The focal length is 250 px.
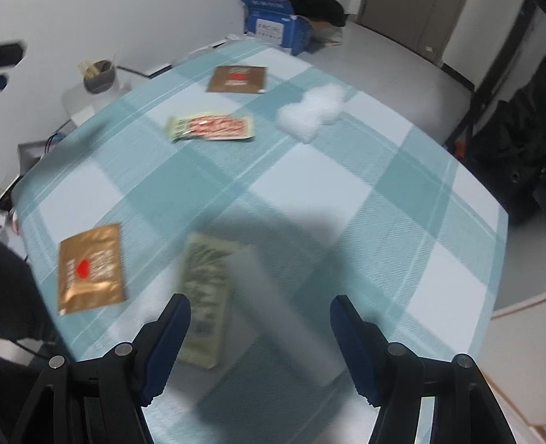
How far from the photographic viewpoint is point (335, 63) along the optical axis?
1.14 meters

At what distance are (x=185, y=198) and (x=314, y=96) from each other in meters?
0.15

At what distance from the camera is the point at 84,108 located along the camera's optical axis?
0.65 meters

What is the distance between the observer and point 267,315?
14.5cm

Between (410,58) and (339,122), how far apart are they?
1984 millimetres

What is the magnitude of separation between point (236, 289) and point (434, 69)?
2258 mm

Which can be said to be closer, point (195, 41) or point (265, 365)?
point (265, 365)

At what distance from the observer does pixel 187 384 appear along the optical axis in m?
0.12

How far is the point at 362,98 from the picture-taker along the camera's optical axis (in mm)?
257

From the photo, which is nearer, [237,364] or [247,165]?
[237,364]

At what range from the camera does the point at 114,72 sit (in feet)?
1.79

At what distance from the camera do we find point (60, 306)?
12.5cm

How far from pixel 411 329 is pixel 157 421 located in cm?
17.9

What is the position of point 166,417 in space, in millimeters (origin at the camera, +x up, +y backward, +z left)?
(-118, -107, 63)

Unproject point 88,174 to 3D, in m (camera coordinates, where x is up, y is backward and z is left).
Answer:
(0.045, -0.180, 0.166)

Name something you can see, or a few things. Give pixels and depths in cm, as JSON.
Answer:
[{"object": "pale green packet", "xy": [203, 300], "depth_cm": 14.6}, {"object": "gold sachet", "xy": [91, 268], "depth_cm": 14.2}, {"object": "red-and-white wrapper", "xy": [211, 127], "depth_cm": 20.3}, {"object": "brown sachet", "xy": [237, 79], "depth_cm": 24.9}, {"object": "white foam wad", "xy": [312, 112], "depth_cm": 20.4}, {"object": "blurred white strip", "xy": [284, 317], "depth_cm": 14.6}]

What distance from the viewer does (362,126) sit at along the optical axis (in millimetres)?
233

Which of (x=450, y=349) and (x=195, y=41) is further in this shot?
(x=195, y=41)
